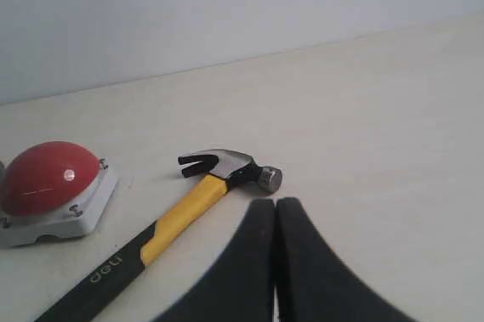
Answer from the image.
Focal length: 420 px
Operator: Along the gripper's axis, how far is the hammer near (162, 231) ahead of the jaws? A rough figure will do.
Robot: 8 in from the fingertips.
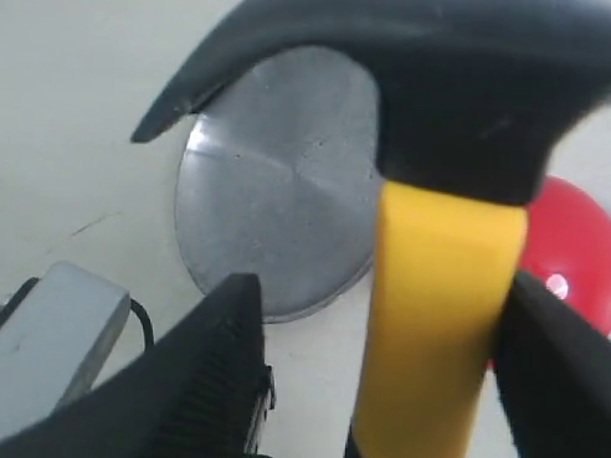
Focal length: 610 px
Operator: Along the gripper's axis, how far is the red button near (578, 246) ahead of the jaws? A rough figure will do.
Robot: 5 in from the fingertips.
